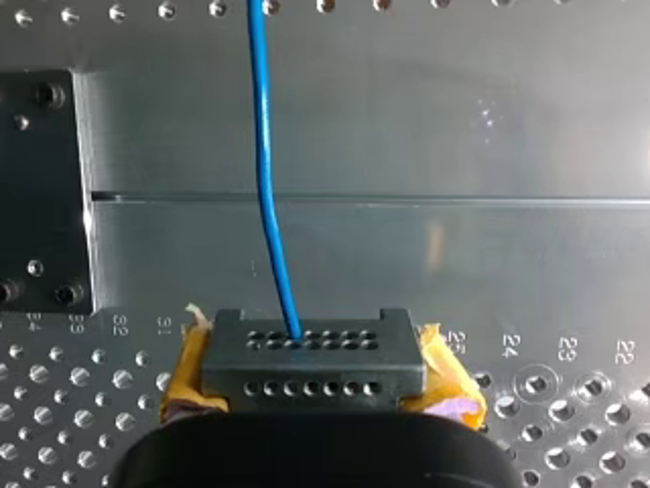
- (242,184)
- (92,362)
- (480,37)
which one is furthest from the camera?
(92,362)

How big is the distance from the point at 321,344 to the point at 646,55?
163 millimetres

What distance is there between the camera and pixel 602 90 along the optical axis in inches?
8.47

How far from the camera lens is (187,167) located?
24.1 cm

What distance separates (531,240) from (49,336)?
0.204 meters

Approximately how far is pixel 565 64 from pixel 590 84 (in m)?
0.011

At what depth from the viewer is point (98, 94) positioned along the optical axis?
24.1cm

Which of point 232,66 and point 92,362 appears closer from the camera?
point 232,66

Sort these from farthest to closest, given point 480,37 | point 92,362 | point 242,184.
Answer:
point 92,362 > point 242,184 > point 480,37

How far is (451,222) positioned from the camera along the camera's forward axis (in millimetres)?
230

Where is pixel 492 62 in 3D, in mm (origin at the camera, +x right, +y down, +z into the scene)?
(58, -63, 218)

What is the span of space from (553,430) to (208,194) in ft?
0.535

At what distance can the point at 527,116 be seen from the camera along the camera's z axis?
0.220 metres

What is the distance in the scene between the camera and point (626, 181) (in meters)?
0.219

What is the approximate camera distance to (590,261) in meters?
0.226

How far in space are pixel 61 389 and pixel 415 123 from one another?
0.190m

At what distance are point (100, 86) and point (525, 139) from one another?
0.162 meters

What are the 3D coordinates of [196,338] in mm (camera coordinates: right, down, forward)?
(-28, 20, 131)

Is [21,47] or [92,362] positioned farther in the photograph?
[92,362]

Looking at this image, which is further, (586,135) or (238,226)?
(238,226)

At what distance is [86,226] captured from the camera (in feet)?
0.813

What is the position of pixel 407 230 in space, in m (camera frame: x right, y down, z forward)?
(0.031, -0.005, 0.233)

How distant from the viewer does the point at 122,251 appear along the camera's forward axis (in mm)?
251
